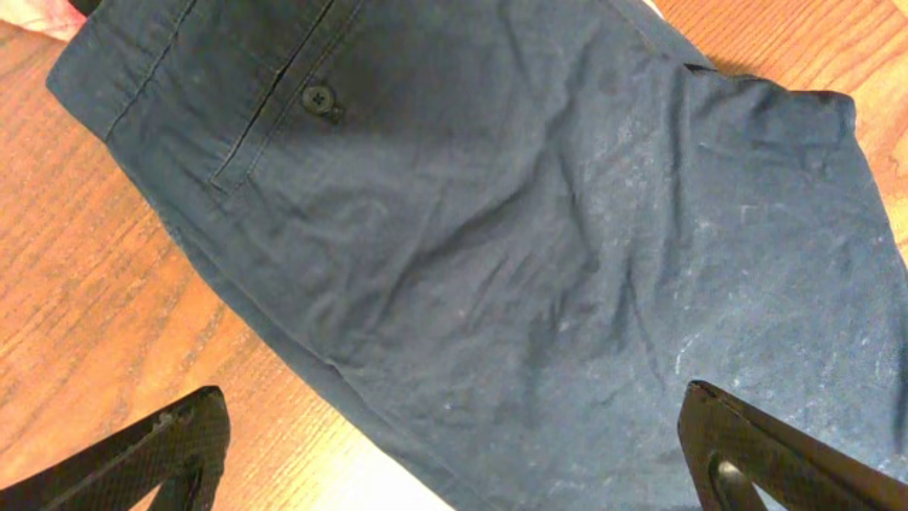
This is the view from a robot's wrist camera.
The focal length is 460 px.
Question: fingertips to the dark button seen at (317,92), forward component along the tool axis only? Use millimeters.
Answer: approximately 175 mm

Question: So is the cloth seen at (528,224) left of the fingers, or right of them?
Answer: right

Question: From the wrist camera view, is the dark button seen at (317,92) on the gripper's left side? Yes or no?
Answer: yes

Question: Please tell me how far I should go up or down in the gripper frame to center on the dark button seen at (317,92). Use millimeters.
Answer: up 48 mm

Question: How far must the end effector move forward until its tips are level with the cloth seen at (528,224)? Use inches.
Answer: approximately 6.3 in

